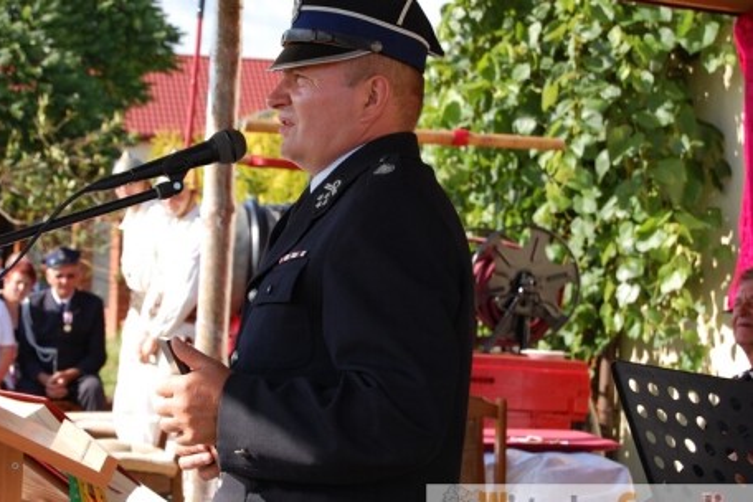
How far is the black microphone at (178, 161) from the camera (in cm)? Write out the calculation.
Edge pixels: (88, 185), (246, 151)
True span across the line of sight: about 26.0 cm
Apparent span = sqrt((246 - 88)^2 + (185 - 151)^2) = 162 px
Focal length: about 1460 px
Distance = focal length * true span / apparent span = 1460 * 26.0 / 162 = 234.3 cm
